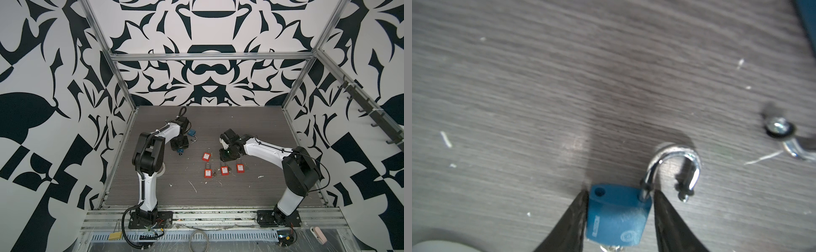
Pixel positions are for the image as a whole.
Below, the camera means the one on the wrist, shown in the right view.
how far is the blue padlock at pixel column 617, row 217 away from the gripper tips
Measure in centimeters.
Something like 1.3 cm.

